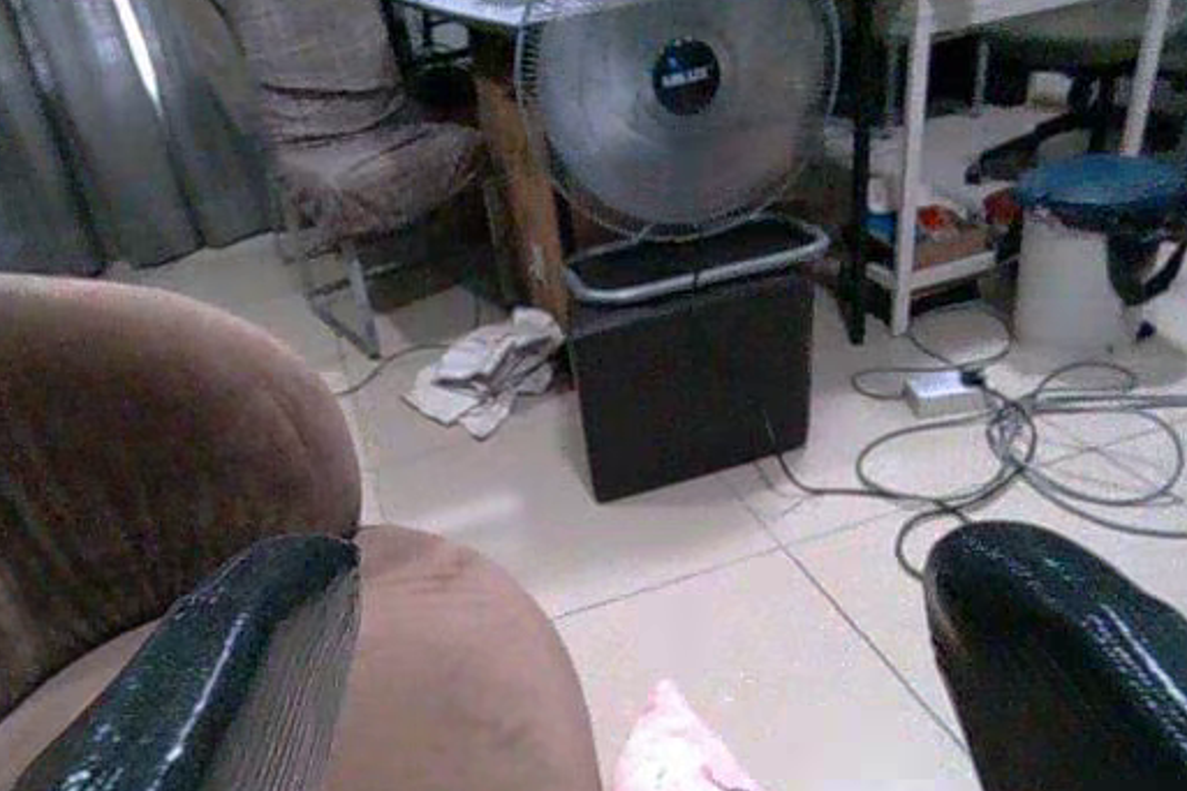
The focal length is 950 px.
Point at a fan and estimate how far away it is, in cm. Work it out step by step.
Location: (681, 79)
Edge pixels: (524, 115), (824, 115)
Size in the image = 824 − 524 = 300 px
Physical size ≈ 41.4 cm
Distance = focal length × physical size ÷ size in the image = 950 × 41.4 ÷ 300 = 131.1 cm
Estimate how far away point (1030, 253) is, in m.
1.58
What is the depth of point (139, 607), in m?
0.83
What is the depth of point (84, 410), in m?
0.77
